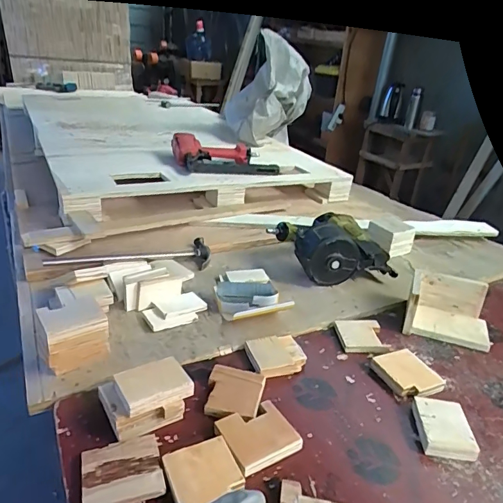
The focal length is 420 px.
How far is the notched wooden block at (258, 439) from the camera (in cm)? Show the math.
Opposite edges: (229, 450), (288, 421)
Actual size ≈ 8.7 cm
Apparent size = √((288 - 229)² + (450 - 421)²) = 66 px
Depth = focal length · actual size / apparent size = 420 · 8.7 / 66 = 55.4 cm
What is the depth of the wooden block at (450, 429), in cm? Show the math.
Opposite edges: (414, 396), (475, 461)
Actual size ≈ 12.6 cm
Apparent size = √((475 - 414)² + (461 - 396)²) = 89 px
Depth = focal length · actual size / apparent size = 420 · 12.6 / 89 = 59.5 cm
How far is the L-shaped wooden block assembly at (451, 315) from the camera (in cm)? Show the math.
Opposite edges: (402, 326), (490, 344)
Actual size ≈ 17.9 cm
Apparent size = √((490 - 402)² + (344 - 326)²) = 90 px
Depth = focal length · actual size / apparent size = 420 · 17.9 / 90 = 83.5 cm
